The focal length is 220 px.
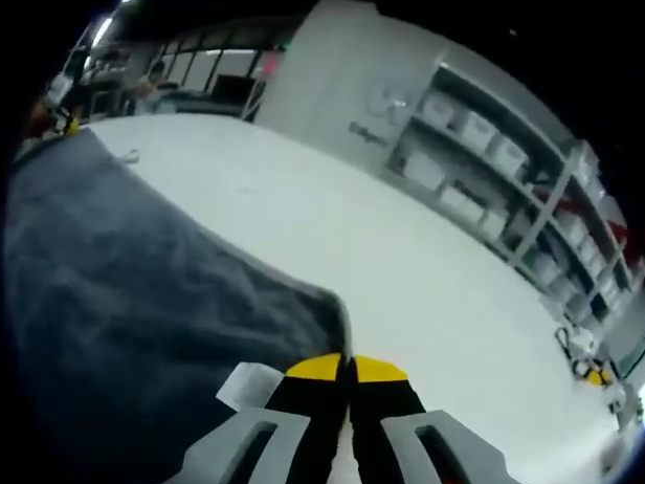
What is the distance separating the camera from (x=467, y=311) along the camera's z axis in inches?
8.60

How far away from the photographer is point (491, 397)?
4.40 inches

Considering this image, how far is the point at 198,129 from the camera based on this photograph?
1.533ft

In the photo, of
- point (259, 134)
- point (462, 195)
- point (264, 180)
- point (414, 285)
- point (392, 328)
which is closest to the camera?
point (392, 328)

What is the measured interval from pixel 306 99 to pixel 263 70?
65.3 centimetres

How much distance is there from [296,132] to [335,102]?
568 millimetres

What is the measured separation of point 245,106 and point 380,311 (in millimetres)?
2782

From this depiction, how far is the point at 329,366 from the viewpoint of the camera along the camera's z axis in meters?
0.09

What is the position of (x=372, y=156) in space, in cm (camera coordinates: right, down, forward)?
(52.4, -93.2, 224.6)

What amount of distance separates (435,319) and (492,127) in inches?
72.59

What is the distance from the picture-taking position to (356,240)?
0.26 meters

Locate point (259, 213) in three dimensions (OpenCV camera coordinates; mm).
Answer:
(-65, -30, 222)

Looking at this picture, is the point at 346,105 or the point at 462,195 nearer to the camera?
the point at 462,195

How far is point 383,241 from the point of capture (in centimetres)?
28.7

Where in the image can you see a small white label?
(245, 383)

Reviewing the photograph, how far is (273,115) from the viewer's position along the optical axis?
232.2 centimetres

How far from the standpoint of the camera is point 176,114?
0.60 m

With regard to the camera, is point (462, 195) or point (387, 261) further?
point (462, 195)
